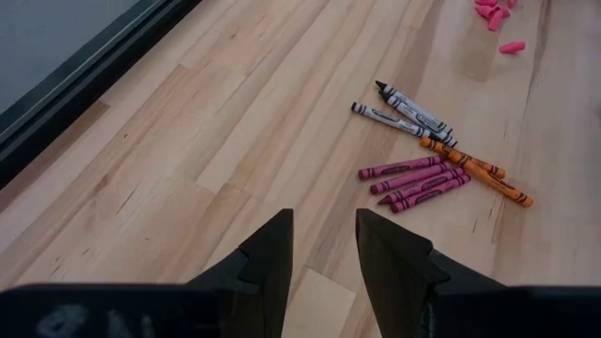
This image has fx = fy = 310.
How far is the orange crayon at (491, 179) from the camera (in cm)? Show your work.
Physical size: about 8.5 cm
Edge pixels: (449, 152), (531, 206)
Apparent size = sqrt((531 - 449)^2 + (206 - 152)^2) = 98 px
Distance from the camera = focal length * physical size / apparent size = 310 * 8.5 / 98 = 26.9 cm
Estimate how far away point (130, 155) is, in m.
0.27
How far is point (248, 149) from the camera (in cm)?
28.1
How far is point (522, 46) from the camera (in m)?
0.36
